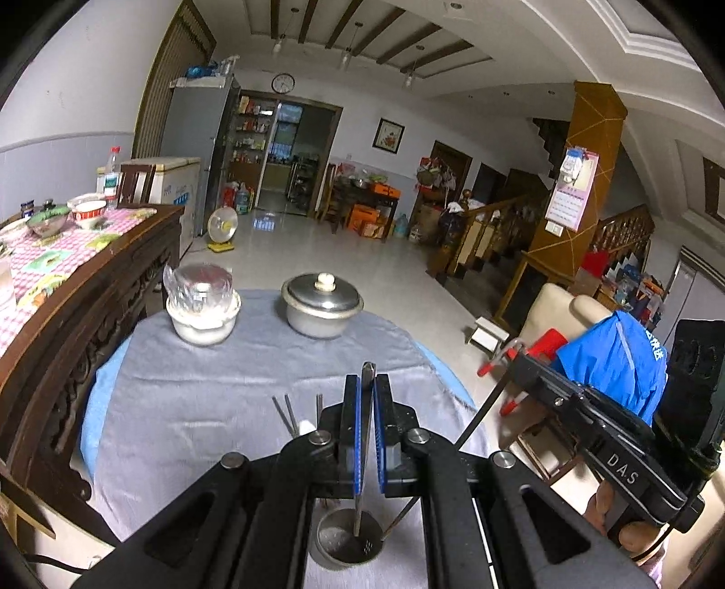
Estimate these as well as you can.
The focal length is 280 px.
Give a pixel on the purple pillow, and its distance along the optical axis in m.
purple pillow not found
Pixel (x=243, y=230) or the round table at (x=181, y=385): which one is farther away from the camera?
pixel (x=243, y=230)
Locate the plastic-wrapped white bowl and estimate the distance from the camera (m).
(x=204, y=303), 0.51 m
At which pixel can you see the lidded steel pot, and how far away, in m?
(x=321, y=303), 0.67 m
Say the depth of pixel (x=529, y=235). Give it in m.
3.16
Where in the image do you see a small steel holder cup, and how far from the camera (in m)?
(x=347, y=543), 0.26 m
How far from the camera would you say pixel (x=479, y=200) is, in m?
5.13
